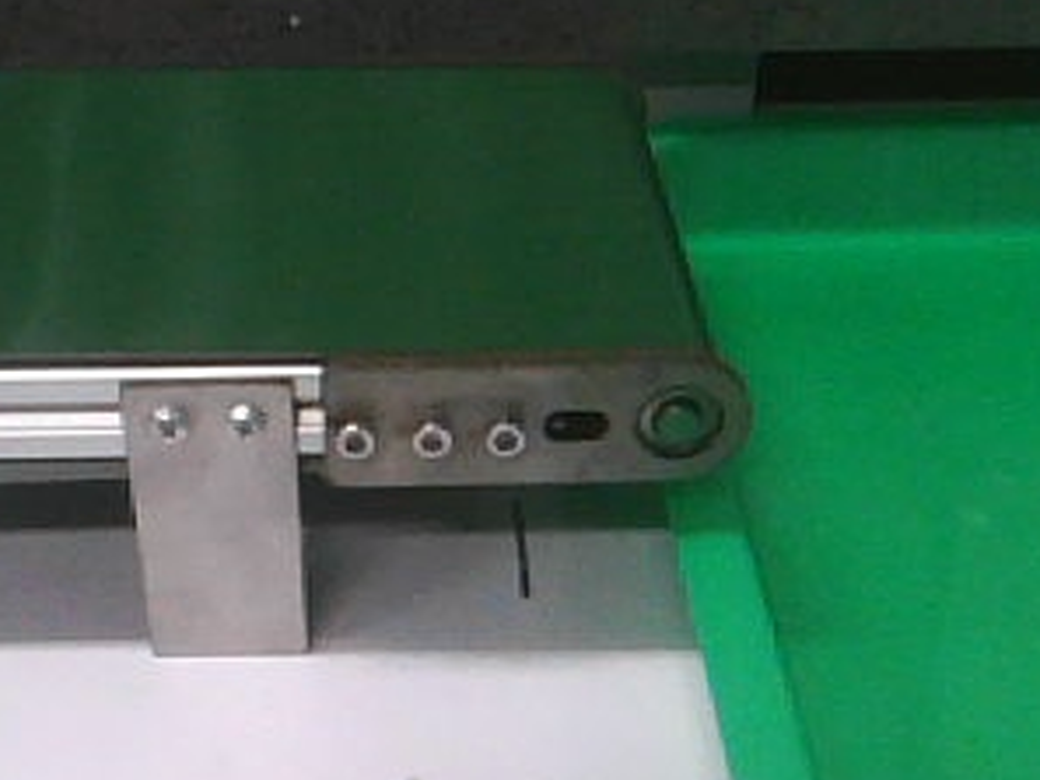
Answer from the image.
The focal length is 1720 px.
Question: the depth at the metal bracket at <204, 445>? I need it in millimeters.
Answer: 334

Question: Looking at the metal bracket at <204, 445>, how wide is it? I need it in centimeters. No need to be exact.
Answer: 3

